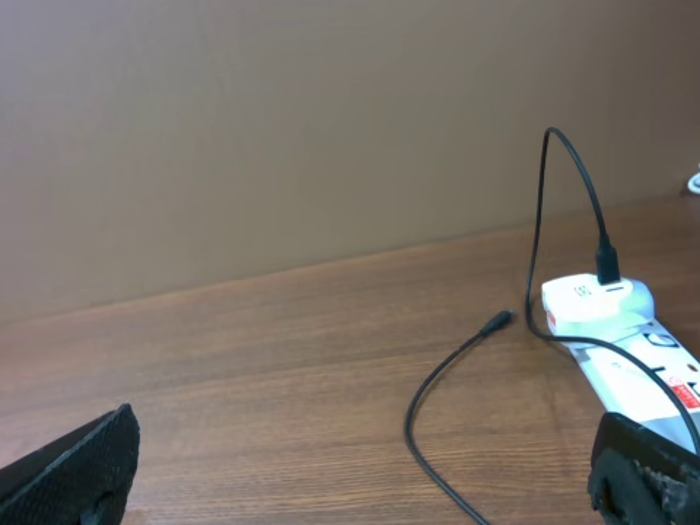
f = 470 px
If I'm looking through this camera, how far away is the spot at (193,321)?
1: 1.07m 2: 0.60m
2

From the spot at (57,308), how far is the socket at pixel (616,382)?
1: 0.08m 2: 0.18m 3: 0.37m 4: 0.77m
4

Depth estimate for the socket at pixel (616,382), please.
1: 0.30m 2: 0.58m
1

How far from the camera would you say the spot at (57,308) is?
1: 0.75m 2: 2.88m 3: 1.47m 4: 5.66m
1

